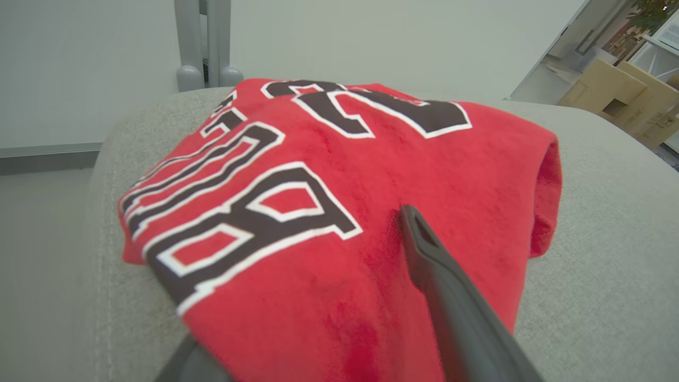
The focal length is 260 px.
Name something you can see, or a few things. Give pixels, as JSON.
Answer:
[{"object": "jersey", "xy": [319, 159]}]

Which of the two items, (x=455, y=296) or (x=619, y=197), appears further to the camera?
(x=619, y=197)

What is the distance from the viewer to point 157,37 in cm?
39.5

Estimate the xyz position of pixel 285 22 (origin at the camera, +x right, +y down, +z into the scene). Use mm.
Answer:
(-96, -301, 459)

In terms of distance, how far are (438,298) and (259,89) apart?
0.438 feet

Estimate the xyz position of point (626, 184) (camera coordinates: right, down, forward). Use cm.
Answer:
(38.7, -0.8, 33.2)

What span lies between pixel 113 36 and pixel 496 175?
0.529 metres

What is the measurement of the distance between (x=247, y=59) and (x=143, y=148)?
366 millimetres

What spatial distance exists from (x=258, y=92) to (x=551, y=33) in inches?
41.28

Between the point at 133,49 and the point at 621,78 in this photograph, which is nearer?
the point at 133,49

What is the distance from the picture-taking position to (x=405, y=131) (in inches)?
4.72

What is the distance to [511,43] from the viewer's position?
0.740 metres

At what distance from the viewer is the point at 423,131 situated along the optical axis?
0.403 feet

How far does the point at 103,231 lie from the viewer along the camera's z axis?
152 millimetres

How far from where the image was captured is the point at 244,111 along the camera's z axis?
12.6 centimetres

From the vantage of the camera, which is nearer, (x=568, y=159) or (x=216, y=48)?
(x=568, y=159)

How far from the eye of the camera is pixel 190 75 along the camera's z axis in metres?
0.445

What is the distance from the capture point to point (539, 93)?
216.2 cm
